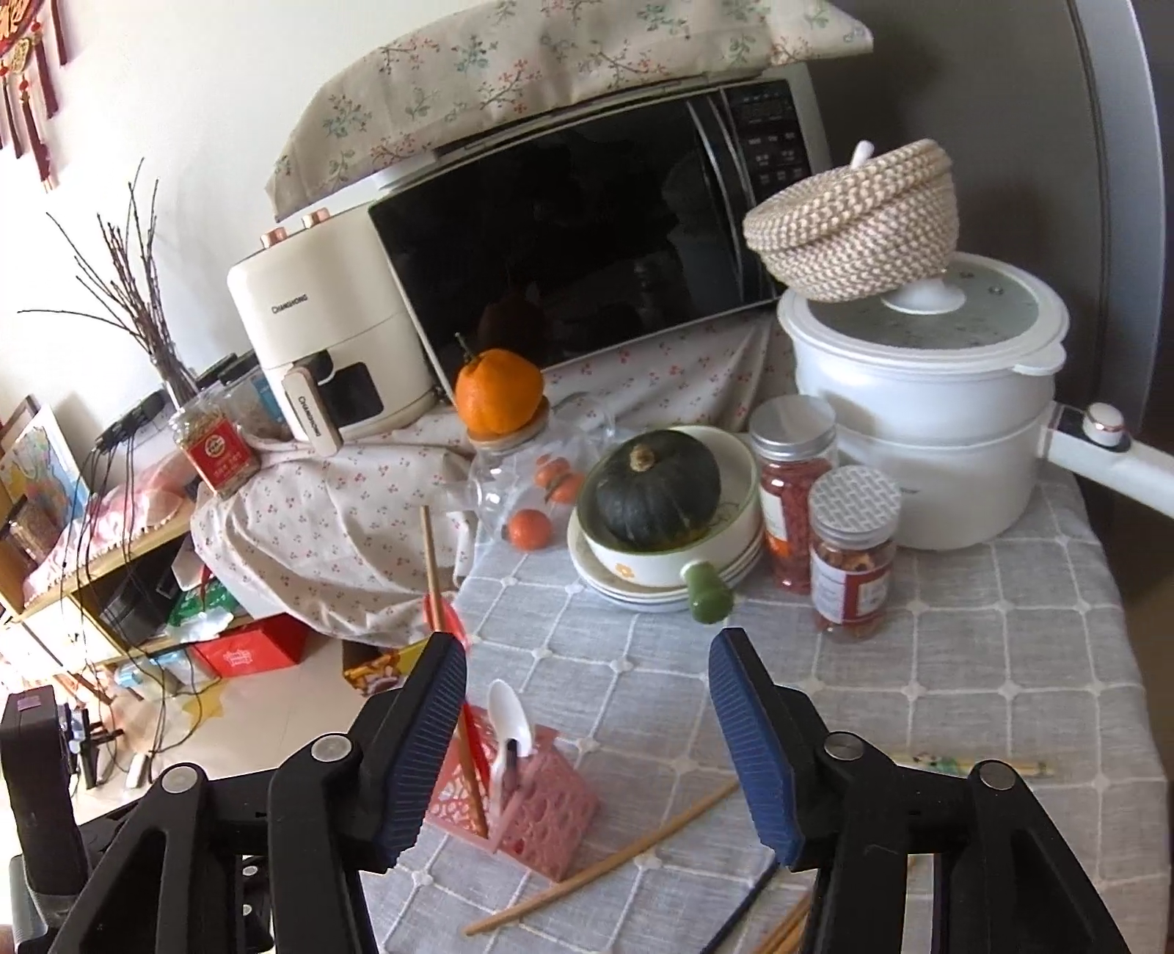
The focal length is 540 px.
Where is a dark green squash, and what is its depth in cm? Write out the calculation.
Location: (658, 488)
Edges: (594, 499), (720, 482)
Apparent size = √((720 − 594)² + (499 − 482)²) = 127 px
Real size ≈ 9.8 cm
Distance from the camera = focal length × real size ÷ apparent size = 540 × 9.8 ÷ 127 = 41.7 cm
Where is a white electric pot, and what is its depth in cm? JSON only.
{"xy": [935, 376], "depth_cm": 27.3}
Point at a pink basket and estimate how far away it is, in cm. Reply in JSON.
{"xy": [540, 829], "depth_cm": 25.9}
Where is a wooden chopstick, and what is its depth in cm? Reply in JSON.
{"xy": [706, 803], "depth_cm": 29.2}
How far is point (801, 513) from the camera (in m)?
0.343
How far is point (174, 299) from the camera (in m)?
0.745
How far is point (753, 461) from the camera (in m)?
0.415
